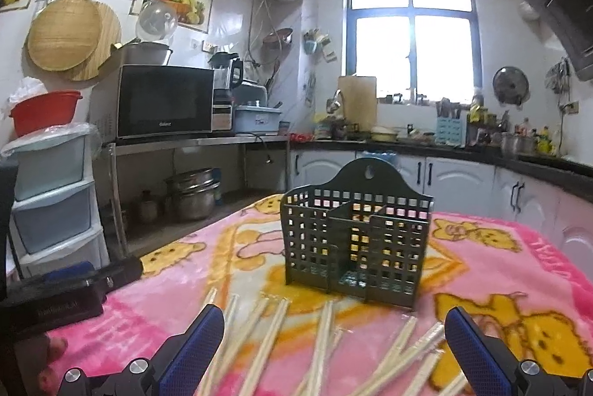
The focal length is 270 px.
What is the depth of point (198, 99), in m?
0.827
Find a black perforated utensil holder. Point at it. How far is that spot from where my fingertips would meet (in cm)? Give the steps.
Where the fingertips would meet: pixel (336, 309), depth ~ 12.9 cm
Black perforated utensil holder: pixel (330, 235), depth ~ 32.4 cm
Forward = object depth - fingertip depth = 32.4 - 12.9 = 19.5 cm
Right of the fingertips ~ -0.5 cm
Down from the fingertips ~ -3.4 cm
Distance = sqrt(forward**2 + right**2 + down**2) = sqrt(19.5**2 + (-0.5)**2 + (-3.4)**2) = 19.8 cm
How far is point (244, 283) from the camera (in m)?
0.357
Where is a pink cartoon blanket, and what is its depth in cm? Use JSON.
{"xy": [526, 295], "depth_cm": 31.2}
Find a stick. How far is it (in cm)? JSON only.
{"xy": [253, 373], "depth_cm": 20.5}
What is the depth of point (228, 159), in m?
1.647
